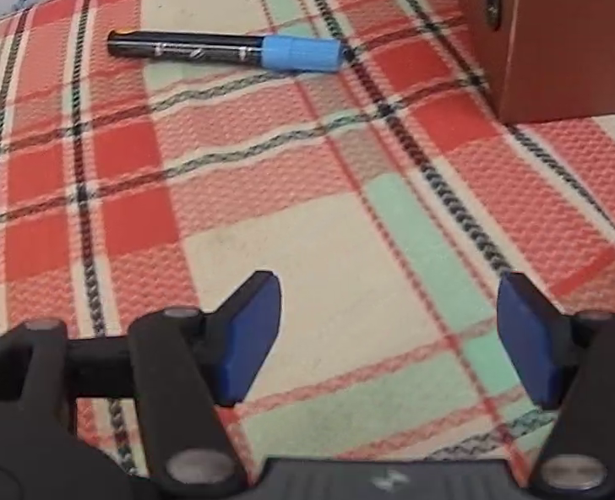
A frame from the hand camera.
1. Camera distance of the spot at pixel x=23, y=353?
93 mm
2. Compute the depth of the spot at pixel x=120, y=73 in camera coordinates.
331 mm
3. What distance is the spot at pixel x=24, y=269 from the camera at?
254 mm
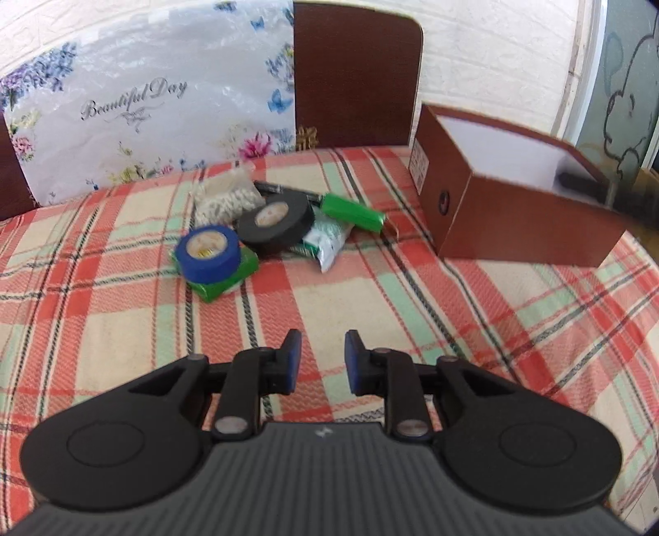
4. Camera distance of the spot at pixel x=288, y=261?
286 mm
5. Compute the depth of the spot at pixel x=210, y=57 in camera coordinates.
322 mm
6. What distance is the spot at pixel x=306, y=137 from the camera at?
449 mm
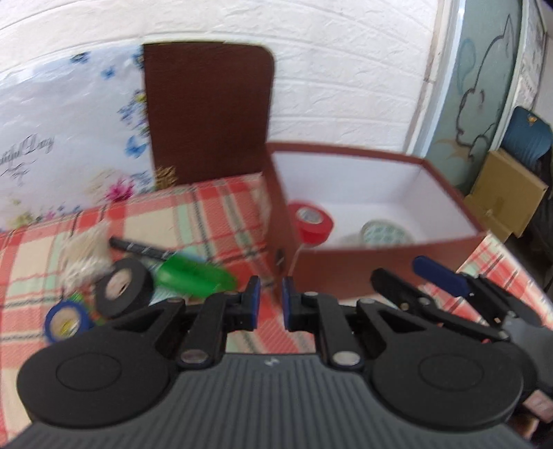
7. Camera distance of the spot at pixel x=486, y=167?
901 mm
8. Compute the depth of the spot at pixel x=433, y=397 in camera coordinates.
38 mm
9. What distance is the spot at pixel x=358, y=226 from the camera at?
382 mm
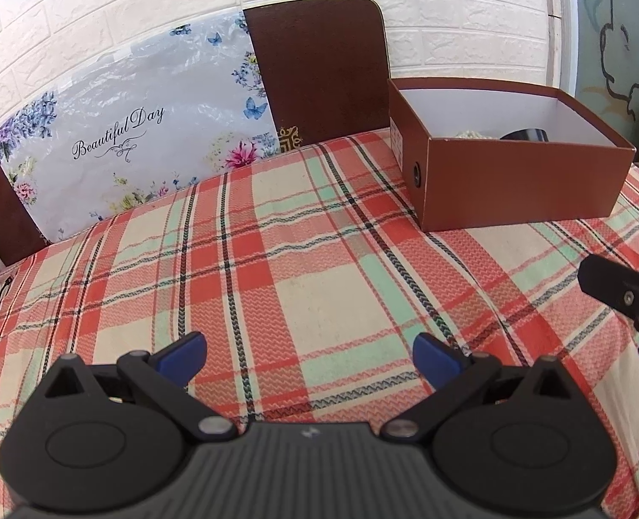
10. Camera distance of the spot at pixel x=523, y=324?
209 mm
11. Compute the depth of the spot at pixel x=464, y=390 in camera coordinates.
72 mm
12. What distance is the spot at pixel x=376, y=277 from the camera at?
269 mm
